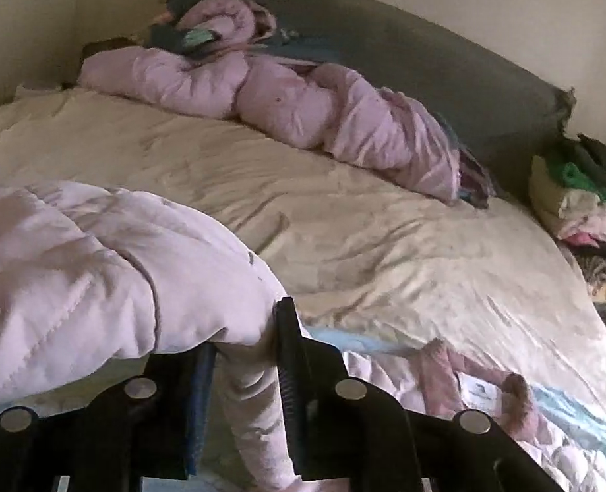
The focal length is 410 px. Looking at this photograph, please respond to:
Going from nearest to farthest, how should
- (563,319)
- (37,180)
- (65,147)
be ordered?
(37,180)
(65,147)
(563,319)

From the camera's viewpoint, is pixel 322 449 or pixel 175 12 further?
pixel 175 12

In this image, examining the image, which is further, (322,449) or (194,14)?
(194,14)

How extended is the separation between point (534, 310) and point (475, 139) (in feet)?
3.647

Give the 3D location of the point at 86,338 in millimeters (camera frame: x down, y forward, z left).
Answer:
(18, 67, 40)

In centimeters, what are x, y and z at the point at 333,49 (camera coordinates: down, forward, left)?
(-89.7, 170.2, -16.5)

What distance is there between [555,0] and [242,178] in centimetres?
199.5

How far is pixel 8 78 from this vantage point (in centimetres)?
164.9

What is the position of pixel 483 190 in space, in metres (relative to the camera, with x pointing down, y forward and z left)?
(-0.204, 1.458, -0.707)

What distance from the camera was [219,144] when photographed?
112.8cm

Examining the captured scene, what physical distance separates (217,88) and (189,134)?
0.753 ft

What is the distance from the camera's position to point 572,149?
1.519 m

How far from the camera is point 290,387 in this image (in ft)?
0.272

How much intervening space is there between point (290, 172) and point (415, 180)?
43.9cm

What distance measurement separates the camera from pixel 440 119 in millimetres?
1272

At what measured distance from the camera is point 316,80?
4.349 ft

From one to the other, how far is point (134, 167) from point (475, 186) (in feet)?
3.948

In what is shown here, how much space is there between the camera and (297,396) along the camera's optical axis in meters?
0.079

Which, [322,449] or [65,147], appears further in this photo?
[65,147]

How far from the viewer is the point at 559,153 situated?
1.602 m

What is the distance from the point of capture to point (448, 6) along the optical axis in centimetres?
169.1

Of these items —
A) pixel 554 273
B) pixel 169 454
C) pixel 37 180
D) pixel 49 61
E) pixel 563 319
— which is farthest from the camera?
pixel 49 61

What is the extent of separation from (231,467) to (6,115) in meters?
1.043
